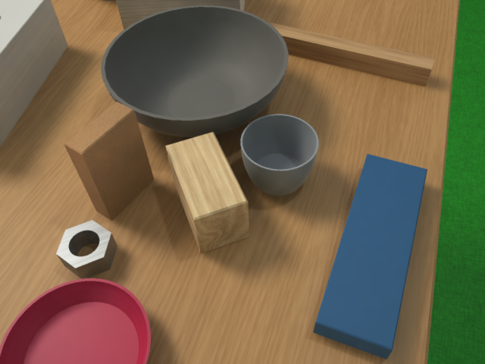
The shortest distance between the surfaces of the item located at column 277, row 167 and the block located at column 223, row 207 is 13 mm.
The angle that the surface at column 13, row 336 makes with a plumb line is 26°.
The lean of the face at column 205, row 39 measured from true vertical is 35°.
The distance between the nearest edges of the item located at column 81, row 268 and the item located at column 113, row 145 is 12 mm.
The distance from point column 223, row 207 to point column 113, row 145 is 83 mm.
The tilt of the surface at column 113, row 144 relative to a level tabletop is 90°.
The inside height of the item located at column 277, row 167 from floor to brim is 35 mm.
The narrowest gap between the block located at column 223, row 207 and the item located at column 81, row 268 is 52 mm.
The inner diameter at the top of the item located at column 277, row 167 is 53 mm.
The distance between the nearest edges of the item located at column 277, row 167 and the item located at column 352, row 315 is 34 mm.
